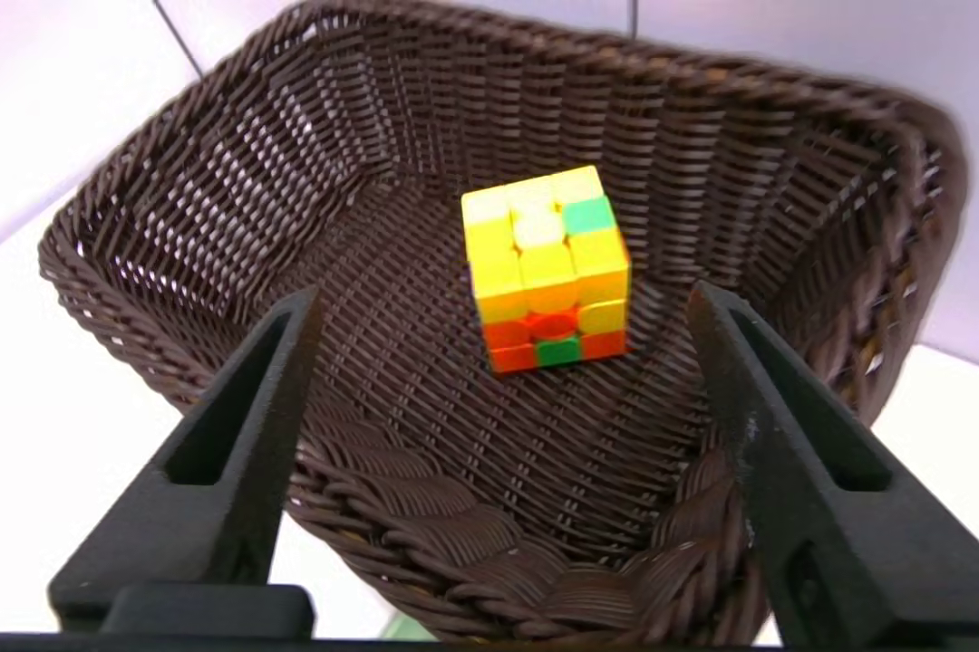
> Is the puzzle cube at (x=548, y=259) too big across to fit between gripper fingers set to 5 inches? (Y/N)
N
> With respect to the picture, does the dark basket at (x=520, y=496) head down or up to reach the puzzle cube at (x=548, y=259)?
up
